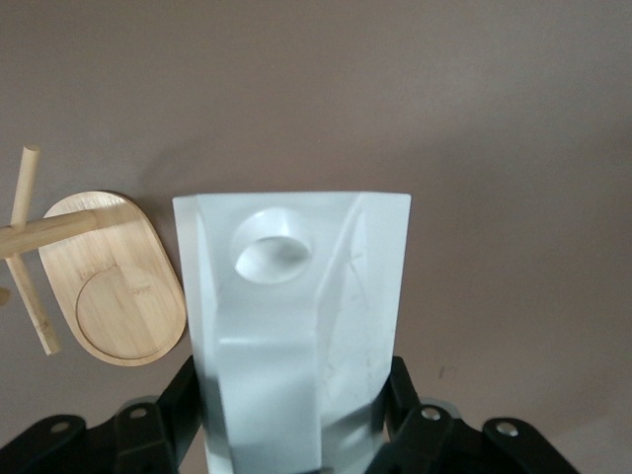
From the camera's point of view, is the surface at 279,272 or the surface at 182,373 farther away?
surface at 182,373
Is it more than 8.6in from the camera to the cup seen at 296,316? (yes/no)
No.
From the camera's point of view, which is nearer: the surface at 241,419 or the surface at 482,194?
surface at 241,419
If you stretched a string from the cup seen at 296,316 straight to the surface at 573,316, how long would it be? (Unit: inches) Leave out the unit.
23.1
